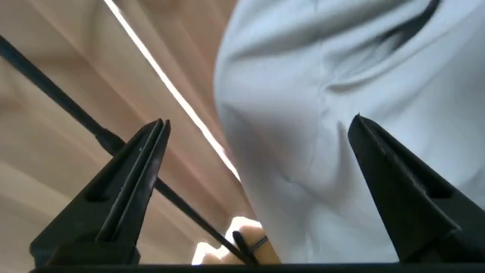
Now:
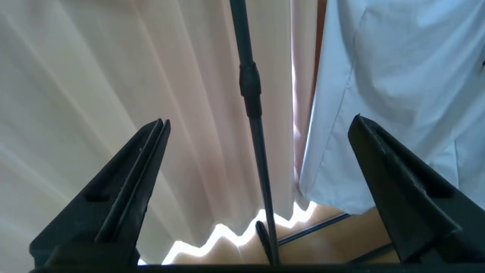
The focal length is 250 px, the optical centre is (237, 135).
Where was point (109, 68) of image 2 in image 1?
[13, 159]
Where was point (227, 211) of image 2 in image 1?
[198, 231]
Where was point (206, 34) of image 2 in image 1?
[90, 103]
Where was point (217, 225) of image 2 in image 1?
[197, 246]
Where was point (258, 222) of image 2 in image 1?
[234, 231]
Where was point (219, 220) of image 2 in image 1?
[198, 240]
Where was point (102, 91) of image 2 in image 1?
[16, 178]
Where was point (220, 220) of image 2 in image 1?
[199, 240]
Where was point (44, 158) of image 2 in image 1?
out of view
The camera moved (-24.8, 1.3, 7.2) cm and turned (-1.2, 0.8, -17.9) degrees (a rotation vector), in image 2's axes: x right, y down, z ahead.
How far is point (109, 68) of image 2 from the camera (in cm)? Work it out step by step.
Same point in image 1: (13, 159)
Lens distortion: small
Corrected for the turn = (13, 159) rotated by (1.2, -0.8, 17.9) degrees = (11, 83)
Disparity in x = 11 − 109 = -98 px
Pixels from centre = 11 − 237 = -226 px
Depth = (focal length × move right − pixels from centre × move ahead) ÷ disparity = (250 × (-24.8) − (-226) × 7.2) ÷ (-98) = (-6200 − (-1627.2)) ÷ (-98) = -4572.8 ÷ (-98) = 46.7 cm
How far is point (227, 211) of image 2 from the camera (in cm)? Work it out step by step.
Same point in image 1: (198, 231)
Lens distortion: small
Corrected for the turn = (198, 231) rotated by (1.2, -0.8, 17.9) degrees = (168, 208)
Disparity in x = 168 − 227 = -59 px
Pixels from centre = 168 − 237 = -69 px
Depth = (focal length × move right − pixels from centre × move ahead) ÷ disparity = (250 × (-24.8) − (-69) × 7.2) ÷ (-59) = (-6200 − (-496.8)) ÷ (-59) = -5703.2 ÷ (-59) = 96.7 cm
